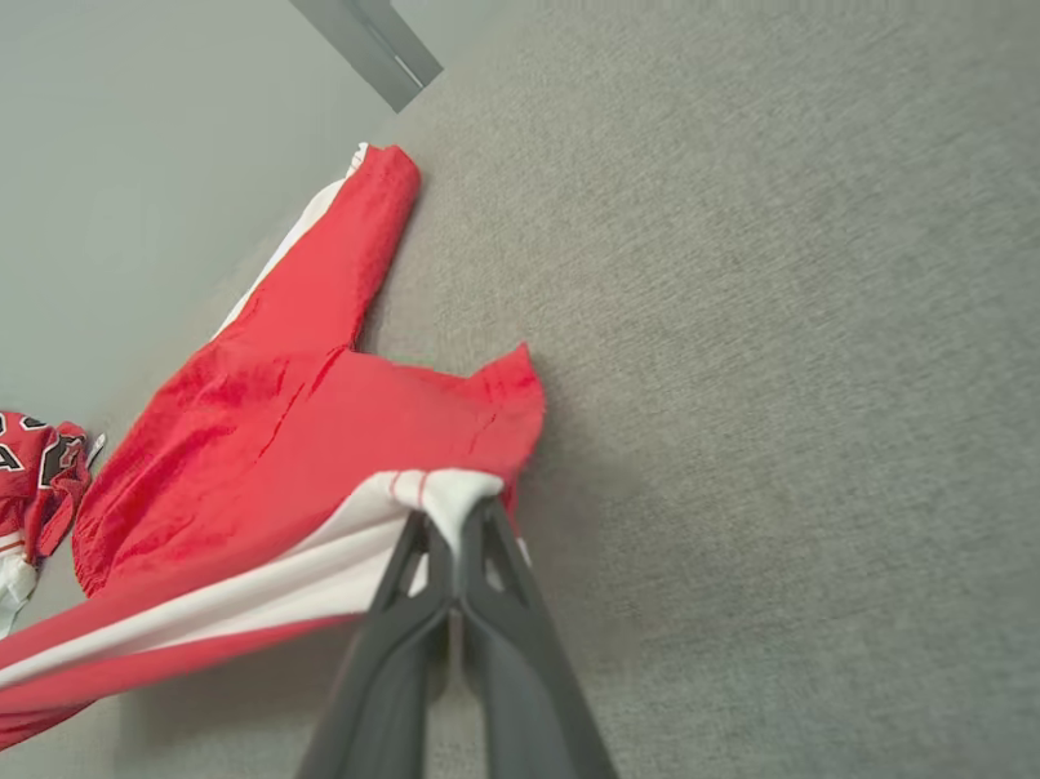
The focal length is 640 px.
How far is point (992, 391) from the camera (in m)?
0.146
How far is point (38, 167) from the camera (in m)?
0.802
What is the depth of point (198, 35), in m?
0.682
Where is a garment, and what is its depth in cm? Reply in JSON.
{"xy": [247, 481], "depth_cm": 31.6}
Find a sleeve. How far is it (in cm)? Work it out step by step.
Position in the image: (305, 305)
Edges: (278, 346), (411, 163)
Apparent size = √((411 - 278)² + (346 - 163)²) = 226 px
Real size ≈ 12.7 cm
Distance = focal length × real size / apparent size = 640 × 12.7 / 226 = 36.0 cm
